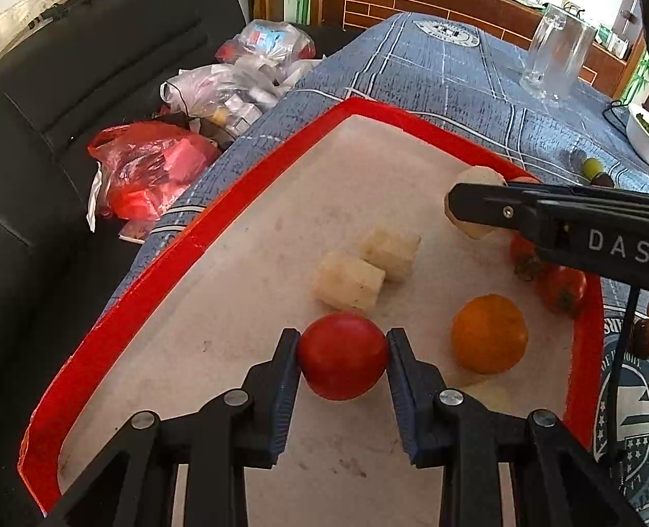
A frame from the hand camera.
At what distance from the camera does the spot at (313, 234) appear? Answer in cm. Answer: The depth is 17.0cm.
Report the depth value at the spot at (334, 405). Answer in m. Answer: It's about 0.123m away.
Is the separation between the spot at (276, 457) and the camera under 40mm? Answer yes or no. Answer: No
